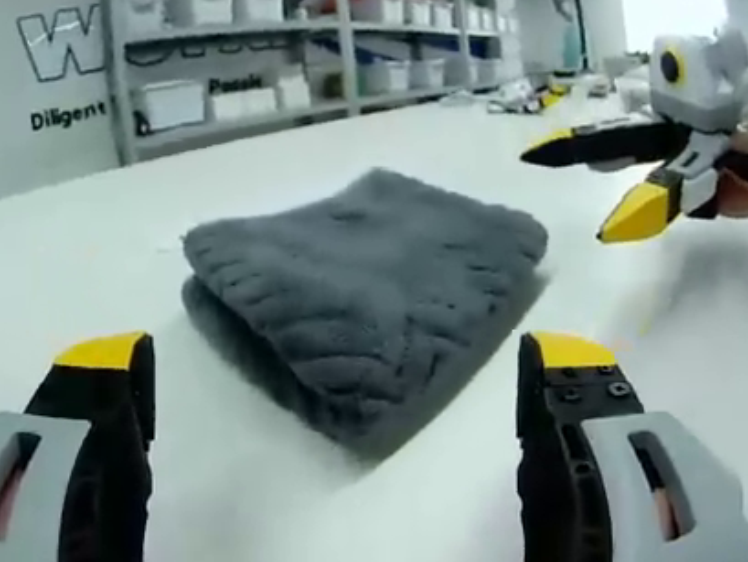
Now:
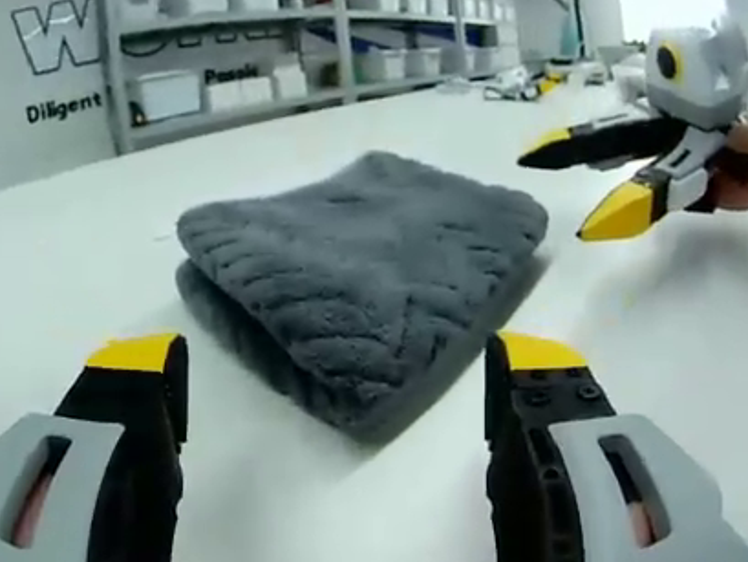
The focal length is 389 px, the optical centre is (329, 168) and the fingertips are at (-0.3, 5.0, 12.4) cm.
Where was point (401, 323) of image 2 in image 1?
[401, 341]
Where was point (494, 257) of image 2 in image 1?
[494, 276]
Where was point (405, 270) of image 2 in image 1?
[406, 289]
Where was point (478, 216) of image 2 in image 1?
[478, 236]
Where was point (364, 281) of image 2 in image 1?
[367, 299]
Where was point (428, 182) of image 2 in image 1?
[431, 201]
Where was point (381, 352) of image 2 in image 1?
[382, 371]
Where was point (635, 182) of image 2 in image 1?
[650, 182]
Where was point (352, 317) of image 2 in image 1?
[354, 336]
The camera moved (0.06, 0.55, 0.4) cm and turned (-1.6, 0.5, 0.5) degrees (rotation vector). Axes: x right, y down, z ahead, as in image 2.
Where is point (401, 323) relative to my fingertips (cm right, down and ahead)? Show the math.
Match in image 1: (401, 341)
Lens distortion: too large to triangulate
Depth ≈ 15.2 cm
Right of the camera ≈ 3.0 cm
Down from the camera ≈ 6.5 cm
From the fingertips = (right, down, depth) − fingertips = (3.0, 6.5, 15.2) − (-0.3, 5.0, 12.4) = (3.3, 1.5, 2.8) cm
Would closing now pinch that exact spot? no
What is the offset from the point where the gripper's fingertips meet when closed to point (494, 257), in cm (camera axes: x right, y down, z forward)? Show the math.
Match in image 1: (494, 276)
Lens distortion: too large to triangulate
Depth ≈ 20.3 cm
Right of the camera ≈ 9.4 cm
Down from the camera ≈ 5.1 cm
From the fingertips = (right, down, depth) − fingertips = (9.4, 5.1, 20.3) − (-0.3, 5.0, 12.4) = (9.7, 0.1, 7.9) cm
Would closing now pinch that exact spot? no
